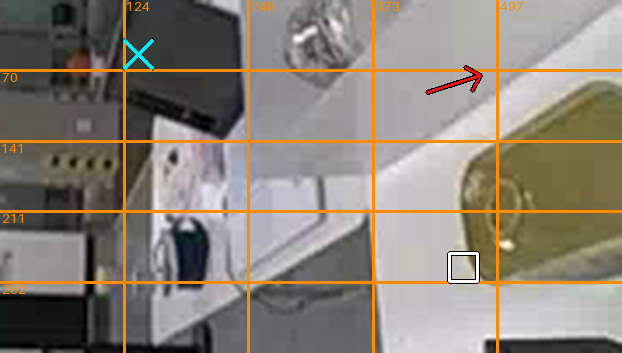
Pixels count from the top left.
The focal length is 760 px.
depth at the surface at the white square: 0.44 m
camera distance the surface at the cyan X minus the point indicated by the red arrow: 0.67 m
